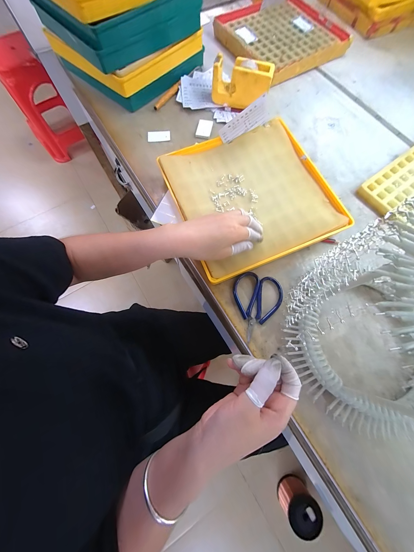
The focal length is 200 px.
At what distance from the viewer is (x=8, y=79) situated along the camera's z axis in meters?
1.015

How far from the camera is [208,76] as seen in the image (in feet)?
1.670

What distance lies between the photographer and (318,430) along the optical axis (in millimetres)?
279

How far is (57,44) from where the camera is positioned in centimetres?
43.8

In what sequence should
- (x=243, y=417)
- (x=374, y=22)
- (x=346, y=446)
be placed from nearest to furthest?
(x=243, y=417) → (x=346, y=446) → (x=374, y=22)

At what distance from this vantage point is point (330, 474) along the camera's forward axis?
26.6cm

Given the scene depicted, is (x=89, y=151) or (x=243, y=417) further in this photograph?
(x=89, y=151)

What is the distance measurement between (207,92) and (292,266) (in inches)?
19.30

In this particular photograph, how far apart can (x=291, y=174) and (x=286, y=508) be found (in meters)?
1.172

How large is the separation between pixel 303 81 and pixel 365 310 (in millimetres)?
604

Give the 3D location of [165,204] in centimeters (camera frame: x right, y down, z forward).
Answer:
(-8.4, -14.5, 39.4)

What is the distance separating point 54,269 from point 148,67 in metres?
0.478

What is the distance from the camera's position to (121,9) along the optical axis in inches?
14.08

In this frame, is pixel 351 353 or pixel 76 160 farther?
pixel 76 160

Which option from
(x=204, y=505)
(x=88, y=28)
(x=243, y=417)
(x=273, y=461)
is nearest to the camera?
(x=243, y=417)

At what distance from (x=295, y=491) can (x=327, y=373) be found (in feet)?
3.065

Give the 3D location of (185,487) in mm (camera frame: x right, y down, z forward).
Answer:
(-21, 206, 192)

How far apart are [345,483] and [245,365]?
23.9cm

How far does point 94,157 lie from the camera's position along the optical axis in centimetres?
135.2

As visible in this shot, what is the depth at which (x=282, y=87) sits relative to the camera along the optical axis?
50.8cm

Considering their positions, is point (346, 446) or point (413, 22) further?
point (413, 22)

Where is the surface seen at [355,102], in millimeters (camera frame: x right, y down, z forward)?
(384, -451, 507)

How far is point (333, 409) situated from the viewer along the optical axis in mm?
274
